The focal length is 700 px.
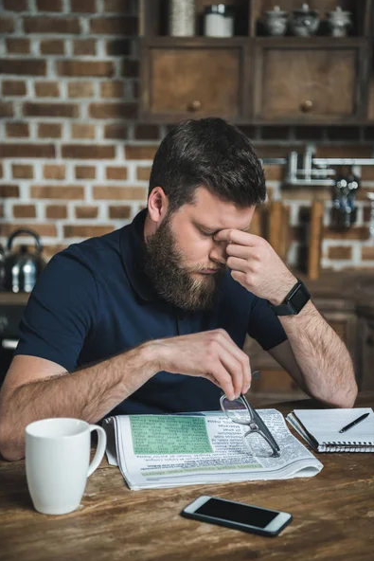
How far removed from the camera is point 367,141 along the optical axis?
3.16m

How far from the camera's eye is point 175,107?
9.49 feet

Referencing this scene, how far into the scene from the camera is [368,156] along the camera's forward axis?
317 cm

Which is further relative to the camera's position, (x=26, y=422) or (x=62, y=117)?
(x=62, y=117)

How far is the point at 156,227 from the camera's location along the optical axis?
1.60 metres

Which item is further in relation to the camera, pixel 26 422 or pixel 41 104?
pixel 41 104

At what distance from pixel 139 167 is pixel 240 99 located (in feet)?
1.86

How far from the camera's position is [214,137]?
1501 millimetres

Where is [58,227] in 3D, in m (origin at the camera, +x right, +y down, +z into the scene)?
(-0.59, -0.24, 3.18)

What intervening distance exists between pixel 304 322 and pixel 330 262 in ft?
5.56

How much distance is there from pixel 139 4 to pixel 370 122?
42.2 inches

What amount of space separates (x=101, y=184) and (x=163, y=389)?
1781 millimetres

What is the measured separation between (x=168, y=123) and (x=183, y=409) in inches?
65.3

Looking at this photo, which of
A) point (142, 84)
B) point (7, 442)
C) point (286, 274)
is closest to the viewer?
point (7, 442)

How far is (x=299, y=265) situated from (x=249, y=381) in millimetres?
2090

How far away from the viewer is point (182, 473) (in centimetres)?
108

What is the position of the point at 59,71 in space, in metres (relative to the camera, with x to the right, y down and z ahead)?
(-0.57, -0.93, 3.11)

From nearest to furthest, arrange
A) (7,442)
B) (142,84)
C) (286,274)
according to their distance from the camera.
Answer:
(7,442)
(286,274)
(142,84)

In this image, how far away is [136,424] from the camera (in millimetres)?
1241

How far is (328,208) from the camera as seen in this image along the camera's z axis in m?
3.19

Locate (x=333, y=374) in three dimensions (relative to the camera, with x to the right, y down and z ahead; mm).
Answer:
(321, 206, 1532)

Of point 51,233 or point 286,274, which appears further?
point 51,233

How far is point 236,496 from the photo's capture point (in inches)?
40.2
